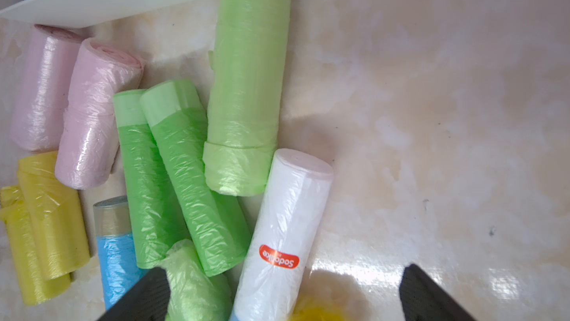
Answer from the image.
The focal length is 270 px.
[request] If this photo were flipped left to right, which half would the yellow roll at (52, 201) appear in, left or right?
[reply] Right.
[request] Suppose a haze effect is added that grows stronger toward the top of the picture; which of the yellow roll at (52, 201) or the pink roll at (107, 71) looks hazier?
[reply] The pink roll.
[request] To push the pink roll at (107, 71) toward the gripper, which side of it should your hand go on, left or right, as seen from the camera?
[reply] Left.
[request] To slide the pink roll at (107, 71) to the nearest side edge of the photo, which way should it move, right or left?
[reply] Left.
